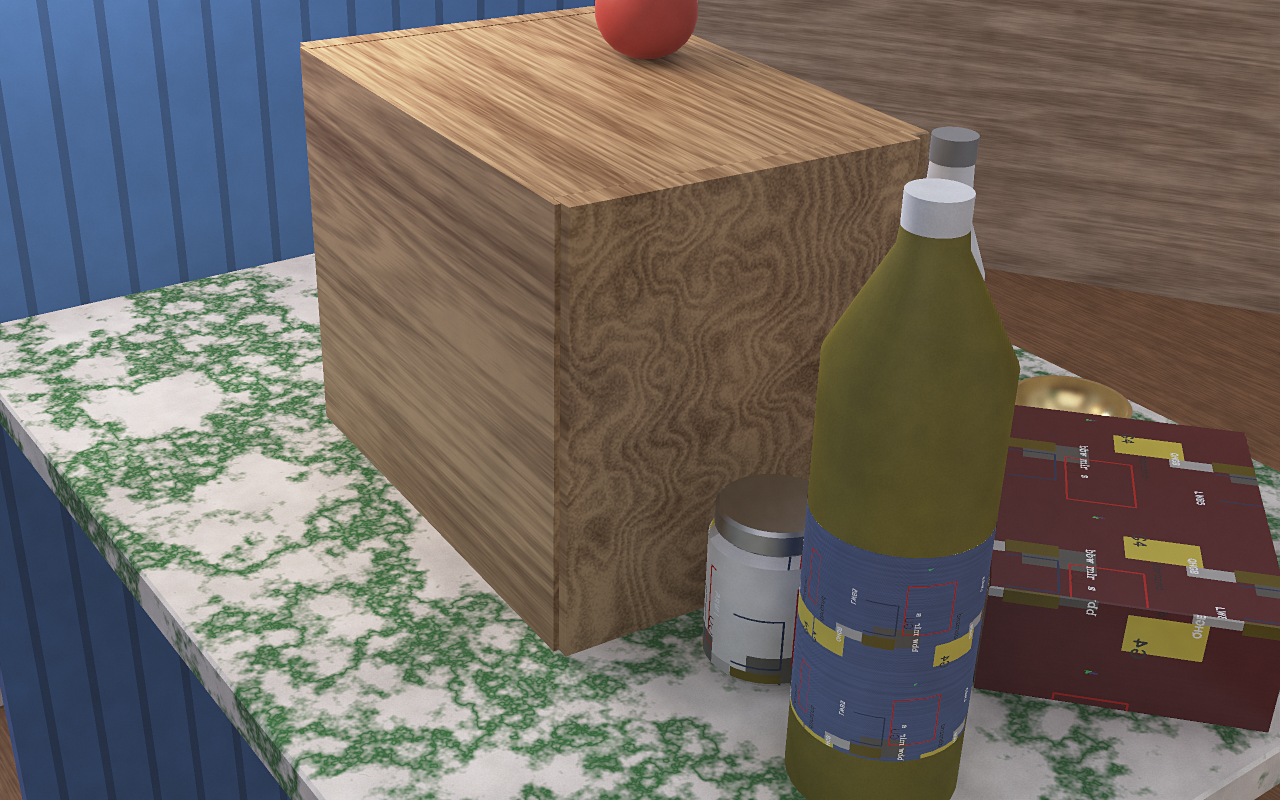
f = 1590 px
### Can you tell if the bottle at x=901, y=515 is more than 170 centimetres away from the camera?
No.

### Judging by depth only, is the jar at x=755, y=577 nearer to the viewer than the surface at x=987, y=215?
Yes.

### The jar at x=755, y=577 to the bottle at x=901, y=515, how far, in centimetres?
15.4 centimetres.

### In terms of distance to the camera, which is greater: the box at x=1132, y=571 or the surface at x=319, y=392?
The surface at x=319, y=392.

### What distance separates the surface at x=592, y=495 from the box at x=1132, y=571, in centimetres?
29.5 centimetres.

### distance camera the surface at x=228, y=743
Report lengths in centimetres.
155.6 centimetres.

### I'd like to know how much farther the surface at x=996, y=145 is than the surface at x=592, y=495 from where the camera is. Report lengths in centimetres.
243.2 centimetres.

